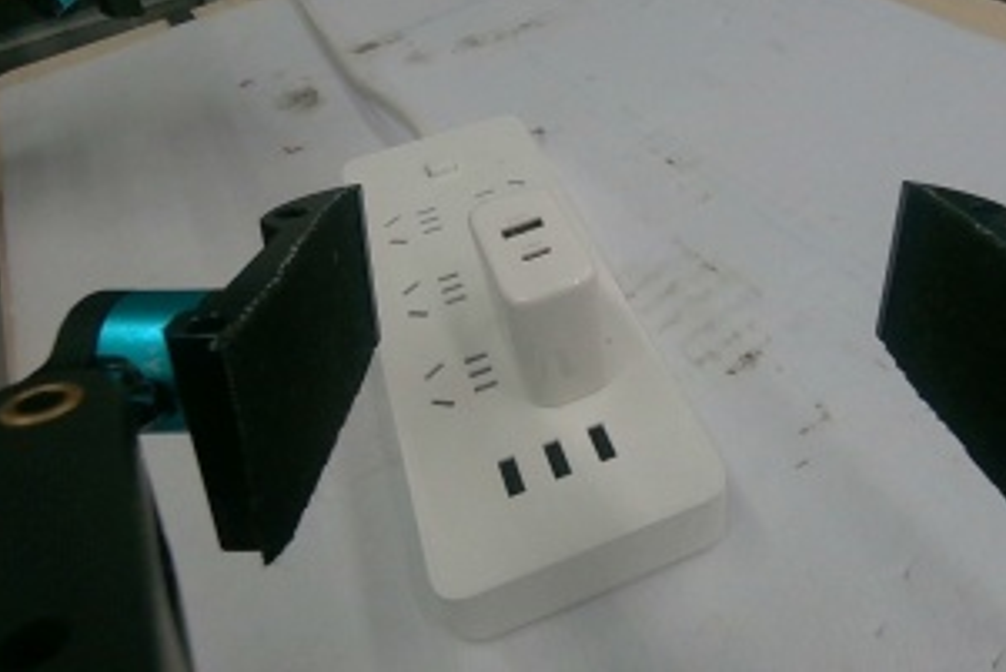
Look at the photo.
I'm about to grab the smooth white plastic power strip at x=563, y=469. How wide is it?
Approximately 0.083 meters.

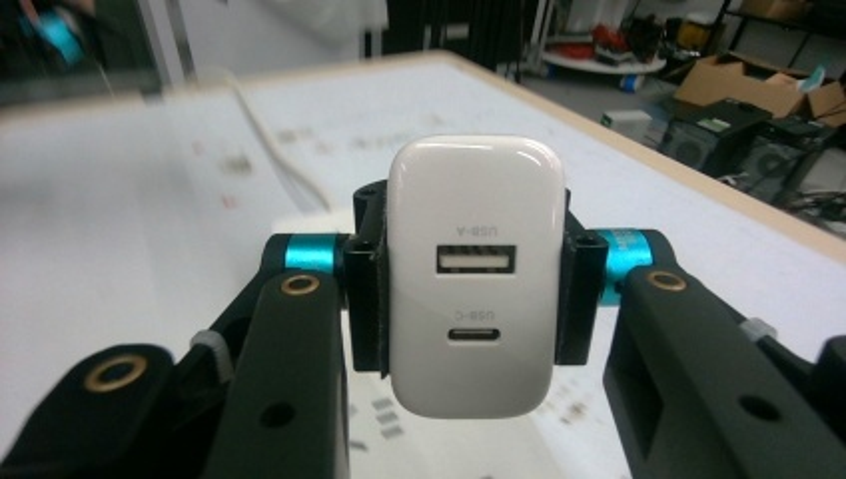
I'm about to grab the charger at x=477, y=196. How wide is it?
Approximately 0.033 meters.

